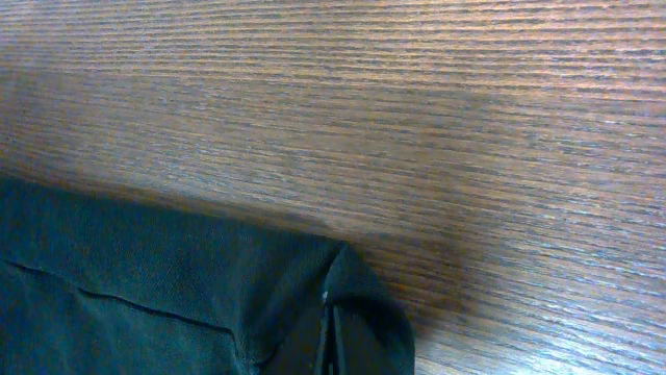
Need depth of the spot at <22, 38> from the camera. Use mm. Roughly is fine. Answer in a sentence.
From the viewpoint of this photo, the spot at <22, 38> is 164 millimeters away.
The spot at <42, 256> or the spot at <412, 177>: which one is nearer the camera? Answer in a sentence.
Of the spot at <42, 256> and the spot at <412, 177>, the one in front from the camera's view is the spot at <412, 177>.
Length of the straight line joining the spot at <42, 256> and the spot at <31, 44> in mm? Roughly is fine. Answer in a sentence.
The spot at <42, 256> and the spot at <31, 44> sit about 102 millimeters from each other.
